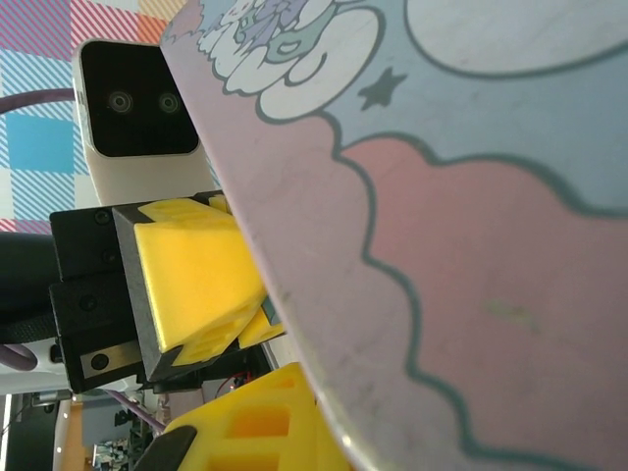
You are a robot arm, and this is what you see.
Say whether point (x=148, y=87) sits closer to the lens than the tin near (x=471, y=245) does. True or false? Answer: false
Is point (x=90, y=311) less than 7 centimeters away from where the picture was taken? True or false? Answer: false
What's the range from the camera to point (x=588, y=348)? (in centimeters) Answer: about 3.7 centimeters
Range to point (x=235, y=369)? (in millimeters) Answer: about 504 millimeters
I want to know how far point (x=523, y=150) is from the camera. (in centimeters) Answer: about 4.4 centimeters
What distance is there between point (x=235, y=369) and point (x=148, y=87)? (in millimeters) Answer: about 424 millimeters
